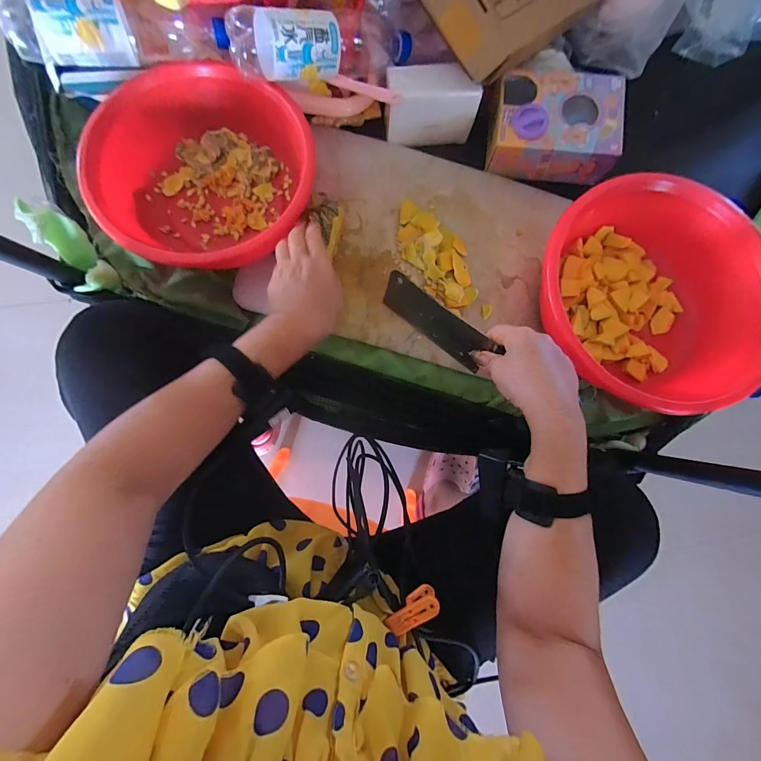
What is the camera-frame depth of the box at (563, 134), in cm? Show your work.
Edge pixels: (491, 127), (624, 127)
True span across the line of sight ≈ 20.2 cm
Span in the image = 624 - 491 = 133 px
Focal length ≈ 350 px
Depth = focal length * true span / span in the image = 350 * 20.2 / 133 = 53.2 cm
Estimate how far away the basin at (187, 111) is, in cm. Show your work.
Edge pixels: (76, 165), (315, 165)
True span across the line of sight ≈ 32.3 cm
Span in the image = 315 - 76 = 239 px
Depth = focal length * true span / span in the image = 350 * 32.3 / 239 = 47.3 cm
